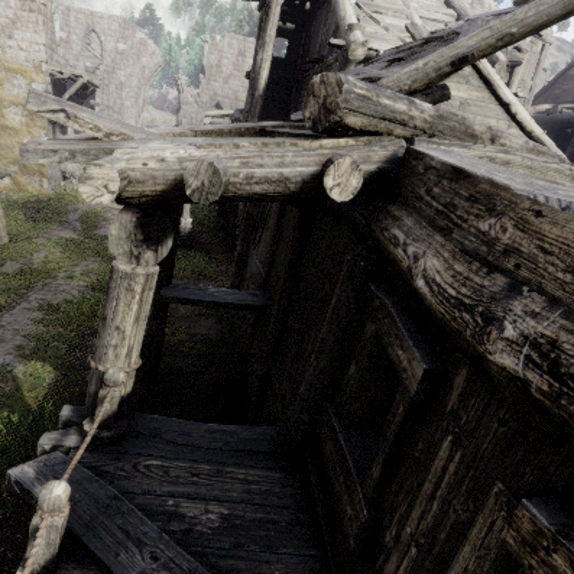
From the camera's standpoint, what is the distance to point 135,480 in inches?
155

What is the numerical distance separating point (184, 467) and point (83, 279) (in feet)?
40.1

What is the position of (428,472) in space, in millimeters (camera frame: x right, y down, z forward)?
(800, 1066, 2584)

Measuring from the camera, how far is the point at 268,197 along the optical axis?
4.08 m

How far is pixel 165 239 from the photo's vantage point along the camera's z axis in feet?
13.7

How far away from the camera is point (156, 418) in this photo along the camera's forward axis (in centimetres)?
487

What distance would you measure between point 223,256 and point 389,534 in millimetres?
18480

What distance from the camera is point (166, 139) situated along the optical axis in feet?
15.7

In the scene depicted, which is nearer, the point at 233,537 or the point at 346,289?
the point at 233,537

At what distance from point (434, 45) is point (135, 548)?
36.2 ft

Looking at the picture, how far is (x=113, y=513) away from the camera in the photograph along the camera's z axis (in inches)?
135

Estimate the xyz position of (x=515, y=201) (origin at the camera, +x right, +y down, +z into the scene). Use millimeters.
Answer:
(1065, -376, 2384)

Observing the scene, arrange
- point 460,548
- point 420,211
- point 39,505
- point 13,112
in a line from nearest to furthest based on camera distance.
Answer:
point 460,548
point 39,505
point 420,211
point 13,112

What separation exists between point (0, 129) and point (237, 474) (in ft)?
88.0

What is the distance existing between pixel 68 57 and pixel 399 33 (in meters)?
39.6

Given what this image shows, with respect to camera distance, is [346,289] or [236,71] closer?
[346,289]

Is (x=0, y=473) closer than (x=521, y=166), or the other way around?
(x=521, y=166)

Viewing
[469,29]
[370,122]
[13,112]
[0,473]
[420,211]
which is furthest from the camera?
[13,112]

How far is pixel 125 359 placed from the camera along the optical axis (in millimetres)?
4306

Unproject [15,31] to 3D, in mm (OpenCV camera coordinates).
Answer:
(-13373, -12246, 23636)

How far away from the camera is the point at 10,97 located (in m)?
24.3

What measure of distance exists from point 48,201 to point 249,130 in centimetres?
2345

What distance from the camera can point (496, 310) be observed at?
7.17 ft
